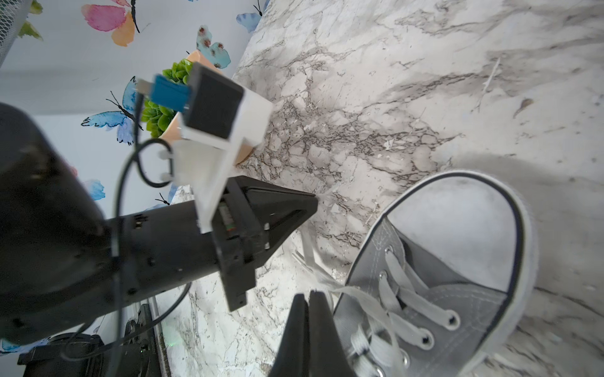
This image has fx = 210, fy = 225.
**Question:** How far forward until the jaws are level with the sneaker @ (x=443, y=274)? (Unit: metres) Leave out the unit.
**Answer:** 0.022

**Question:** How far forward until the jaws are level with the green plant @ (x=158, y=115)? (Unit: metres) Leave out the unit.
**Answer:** 0.245

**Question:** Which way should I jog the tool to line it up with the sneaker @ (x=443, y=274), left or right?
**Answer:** right

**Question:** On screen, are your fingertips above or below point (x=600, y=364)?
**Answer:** above

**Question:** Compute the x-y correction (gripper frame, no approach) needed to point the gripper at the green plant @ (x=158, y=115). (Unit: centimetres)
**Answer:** 20.8 to the left / 3.9 up

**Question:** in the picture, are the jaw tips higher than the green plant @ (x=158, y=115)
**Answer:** no

